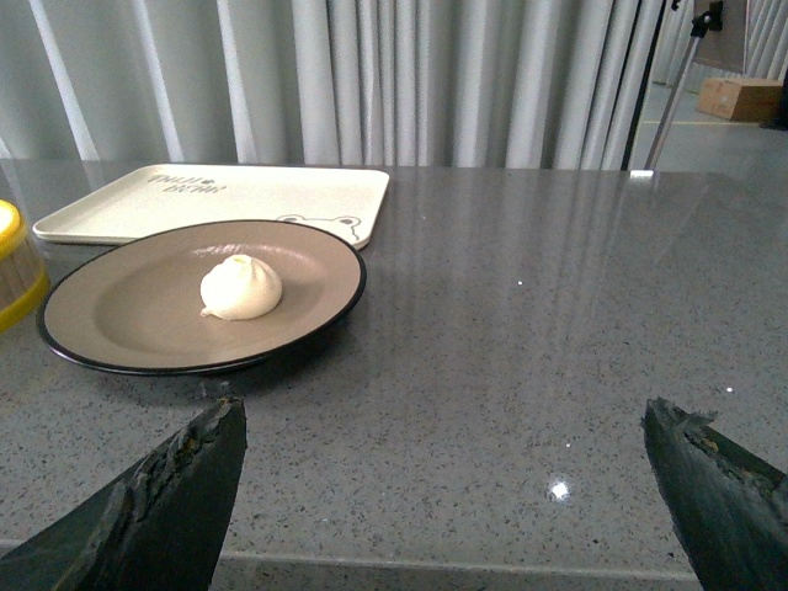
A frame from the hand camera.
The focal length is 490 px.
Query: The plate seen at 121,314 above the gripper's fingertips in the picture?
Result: Yes.
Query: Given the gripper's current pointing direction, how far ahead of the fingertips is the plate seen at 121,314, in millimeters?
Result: I'd say 224 millimeters.
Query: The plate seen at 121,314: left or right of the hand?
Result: My answer: left.
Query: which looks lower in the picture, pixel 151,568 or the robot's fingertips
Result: In the picture, pixel 151,568 appears lower than the robot's fingertips.
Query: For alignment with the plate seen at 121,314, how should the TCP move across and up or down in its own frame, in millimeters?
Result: You'd move 207 millimeters left and 115 millimeters down.
